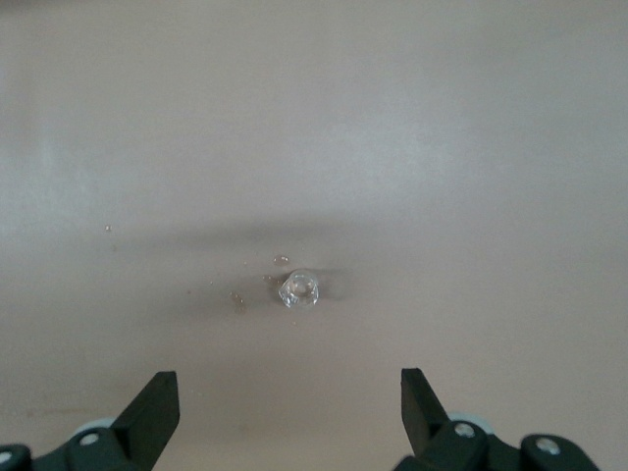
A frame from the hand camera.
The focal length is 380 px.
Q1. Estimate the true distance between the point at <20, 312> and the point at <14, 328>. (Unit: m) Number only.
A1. 0.028

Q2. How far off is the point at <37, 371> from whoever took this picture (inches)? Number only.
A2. 23.5

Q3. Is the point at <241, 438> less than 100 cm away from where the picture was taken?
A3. yes

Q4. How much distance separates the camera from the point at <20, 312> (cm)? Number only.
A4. 58.5

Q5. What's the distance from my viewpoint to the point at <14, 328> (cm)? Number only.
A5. 58.8

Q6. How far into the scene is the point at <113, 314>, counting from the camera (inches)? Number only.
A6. 22.9

